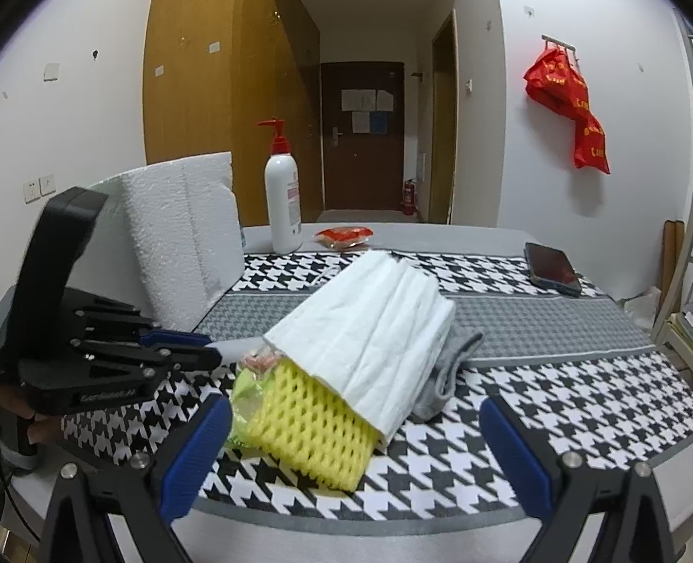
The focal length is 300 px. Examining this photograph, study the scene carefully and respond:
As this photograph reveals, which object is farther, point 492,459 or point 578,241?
point 578,241

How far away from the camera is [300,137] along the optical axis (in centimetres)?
261.4

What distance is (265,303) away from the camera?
1.018 feet

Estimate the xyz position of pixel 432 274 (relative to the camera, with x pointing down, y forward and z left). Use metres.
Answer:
(-0.010, 0.363, -0.108)

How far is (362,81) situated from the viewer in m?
3.18

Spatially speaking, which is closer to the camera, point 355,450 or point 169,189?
point 355,450

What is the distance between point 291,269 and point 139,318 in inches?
8.88

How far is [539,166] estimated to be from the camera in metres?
1.10

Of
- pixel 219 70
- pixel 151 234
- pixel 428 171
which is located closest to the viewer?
pixel 151 234

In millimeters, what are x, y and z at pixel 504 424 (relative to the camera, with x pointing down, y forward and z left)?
(47, 81, -53)

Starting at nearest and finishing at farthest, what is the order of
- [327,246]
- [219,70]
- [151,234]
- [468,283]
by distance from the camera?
[151,234] → [468,283] → [327,246] → [219,70]

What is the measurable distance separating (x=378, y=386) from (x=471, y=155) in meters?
1.77

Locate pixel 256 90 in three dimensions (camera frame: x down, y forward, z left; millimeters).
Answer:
(-1161, 1473, 540)

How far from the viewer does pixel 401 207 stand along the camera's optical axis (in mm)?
3776

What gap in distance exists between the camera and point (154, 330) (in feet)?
0.59

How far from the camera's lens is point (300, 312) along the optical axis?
0.587ft

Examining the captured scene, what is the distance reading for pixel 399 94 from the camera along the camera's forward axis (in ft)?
10.54

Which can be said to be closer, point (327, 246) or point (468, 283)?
point (468, 283)

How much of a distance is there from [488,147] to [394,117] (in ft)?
8.19

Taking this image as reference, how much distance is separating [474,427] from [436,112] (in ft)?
9.36

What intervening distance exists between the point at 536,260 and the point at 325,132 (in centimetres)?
372.0

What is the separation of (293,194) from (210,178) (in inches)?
6.01

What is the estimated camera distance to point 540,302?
29.3cm
